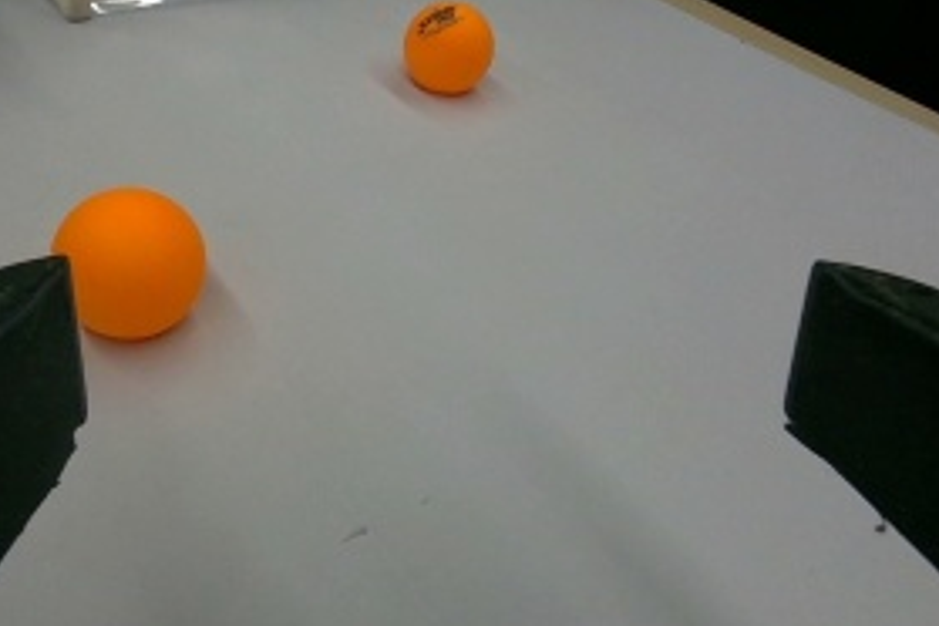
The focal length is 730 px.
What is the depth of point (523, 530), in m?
0.176
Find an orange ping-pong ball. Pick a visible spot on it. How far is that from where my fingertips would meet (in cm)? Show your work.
Where the fingertips would meet: at (430, 280), depth ≈ 11.2 cm
Orange ping-pong ball: at (129, 240), depth ≈ 18.3 cm
Forward = object depth - fingertip depth = 18.3 - 11.2 = 7.1 cm
Right of the fingertips ≈ -6.9 cm
Down from the fingertips ≈ -0.6 cm
Straight-line distance = sqrt(forward^2 + right^2 + down^2) = sqrt(7.1^2 + (-6.9)^2 + (-0.6)^2) = 9.9 cm
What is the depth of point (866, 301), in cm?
7.6
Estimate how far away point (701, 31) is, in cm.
43.7
